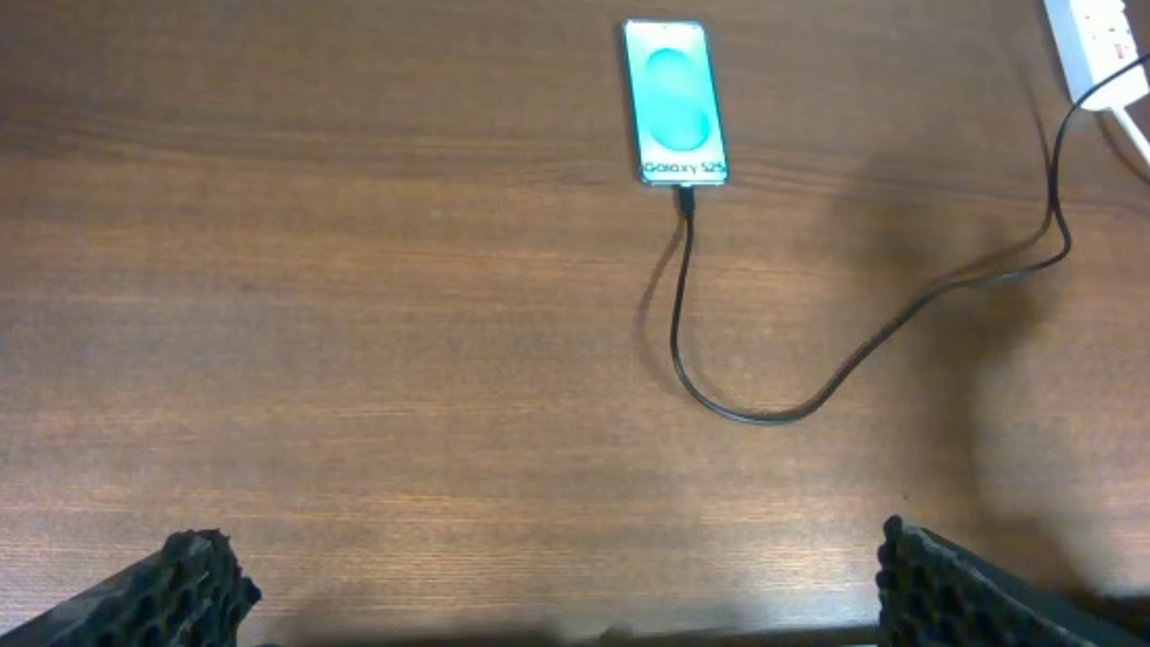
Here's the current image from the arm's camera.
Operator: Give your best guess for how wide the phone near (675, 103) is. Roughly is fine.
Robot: 7 cm
